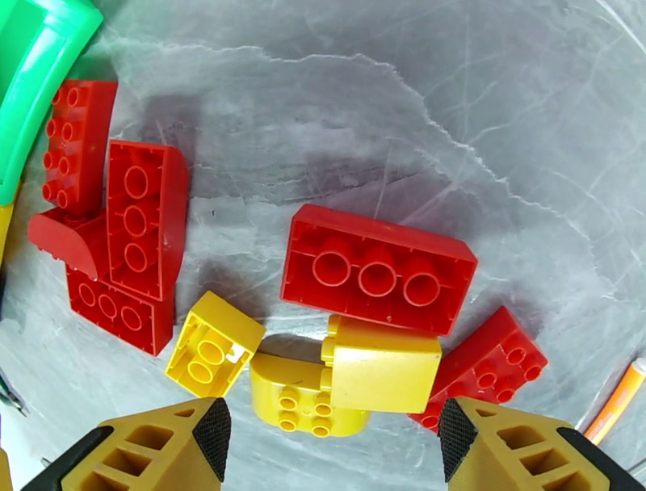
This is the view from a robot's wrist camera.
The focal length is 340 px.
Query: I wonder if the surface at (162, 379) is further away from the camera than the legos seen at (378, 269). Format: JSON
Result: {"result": true}
